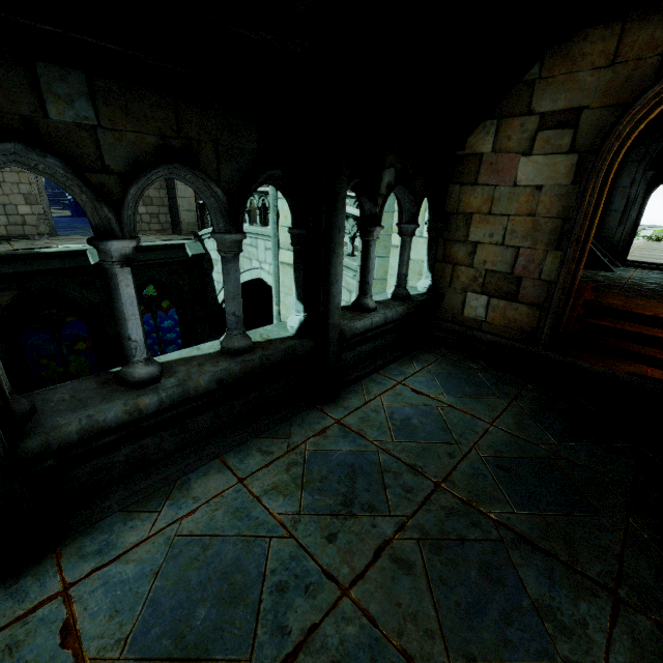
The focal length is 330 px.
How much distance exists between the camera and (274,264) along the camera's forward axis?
14.1ft

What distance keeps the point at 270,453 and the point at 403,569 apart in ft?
5.49

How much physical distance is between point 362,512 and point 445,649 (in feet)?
3.44

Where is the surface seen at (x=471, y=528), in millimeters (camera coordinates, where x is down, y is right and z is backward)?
(1679, 1194, -2820)

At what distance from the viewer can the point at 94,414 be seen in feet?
8.34

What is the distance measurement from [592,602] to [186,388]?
3492 millimetres

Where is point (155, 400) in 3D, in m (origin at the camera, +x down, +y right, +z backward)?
(0.59, -1.49, -2.82)

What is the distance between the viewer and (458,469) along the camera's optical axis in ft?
11.3

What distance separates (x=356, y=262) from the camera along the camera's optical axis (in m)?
8.08

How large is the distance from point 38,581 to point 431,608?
274 centimetres

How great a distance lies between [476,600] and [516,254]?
4851 mm

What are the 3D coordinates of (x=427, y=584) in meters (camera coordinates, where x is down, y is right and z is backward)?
(1.83, 0.69, -2.40)

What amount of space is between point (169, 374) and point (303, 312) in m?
1.67

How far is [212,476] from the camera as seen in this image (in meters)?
3.25

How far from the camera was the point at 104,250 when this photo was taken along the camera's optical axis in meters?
2.49

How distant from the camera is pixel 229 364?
11.1 ft

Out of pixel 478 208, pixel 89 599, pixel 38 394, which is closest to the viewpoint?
pixel 89 599

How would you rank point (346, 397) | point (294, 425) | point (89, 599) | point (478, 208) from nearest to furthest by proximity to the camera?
point (89, 599) < point (294, 425) < point (346, 397) < point (478, 208)

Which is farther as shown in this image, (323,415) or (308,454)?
(323,415)

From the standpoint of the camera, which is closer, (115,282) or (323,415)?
(115,282)

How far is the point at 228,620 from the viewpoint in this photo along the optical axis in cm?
216

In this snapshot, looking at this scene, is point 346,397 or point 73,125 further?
point 346,397

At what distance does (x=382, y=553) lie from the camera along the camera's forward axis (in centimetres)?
260
